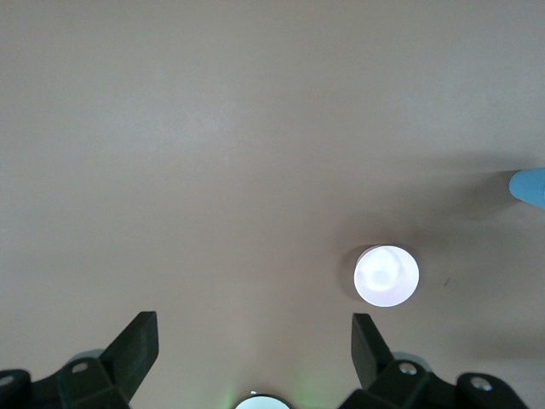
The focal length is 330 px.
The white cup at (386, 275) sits 25.5 inches from the camera.
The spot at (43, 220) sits 26.1 inches from the camera.
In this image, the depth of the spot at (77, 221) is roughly 26.0 inches.
